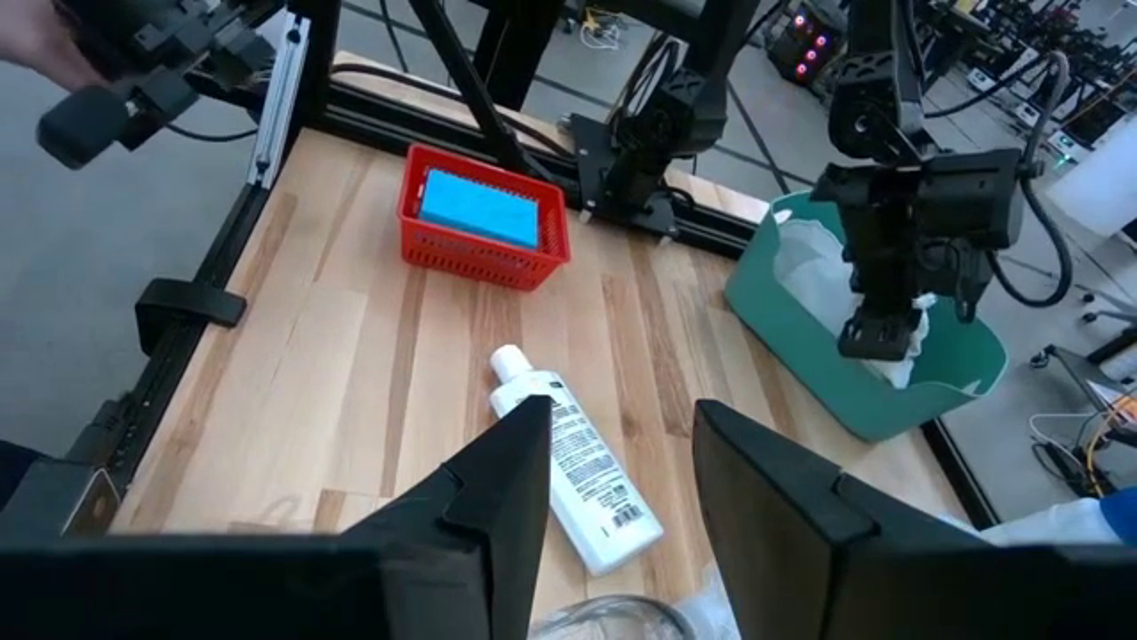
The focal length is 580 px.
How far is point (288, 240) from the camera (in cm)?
47.7
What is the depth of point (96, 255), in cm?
135.1
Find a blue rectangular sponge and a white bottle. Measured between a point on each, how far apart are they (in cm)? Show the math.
Blue rectangular sponge: pixel (468, 205), depth ~ 50.8 cm
White bottle: pixel (610, 523), depth ~ 38.3 cm
Offset in the image plane ~ 26.4 cm
Depth offset = 50.8 - 38.3 = 12.5 cm
Distance = sqrt(offset in the image plane**2 + depth offset**2) = sqrt(26.4**2 + 12.5**2) = 29.2 cm
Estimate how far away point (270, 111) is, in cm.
50.2
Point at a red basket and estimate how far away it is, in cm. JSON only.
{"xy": [439, 248], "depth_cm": 49.6}
